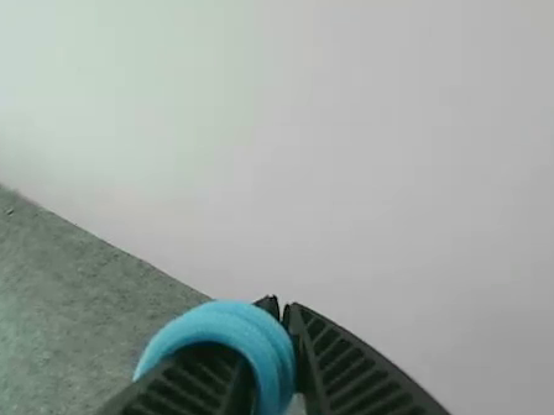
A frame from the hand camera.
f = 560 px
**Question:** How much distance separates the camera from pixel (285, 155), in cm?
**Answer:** 43.2

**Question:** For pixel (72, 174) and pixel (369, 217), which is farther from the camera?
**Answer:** pixel (72, 174)

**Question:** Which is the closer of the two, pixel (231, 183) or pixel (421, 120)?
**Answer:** pixel (421, 120)

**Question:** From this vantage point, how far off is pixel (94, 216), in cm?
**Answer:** 56.3

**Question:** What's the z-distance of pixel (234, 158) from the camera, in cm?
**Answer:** 45.6

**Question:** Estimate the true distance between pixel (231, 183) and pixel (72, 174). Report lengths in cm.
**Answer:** 17.7

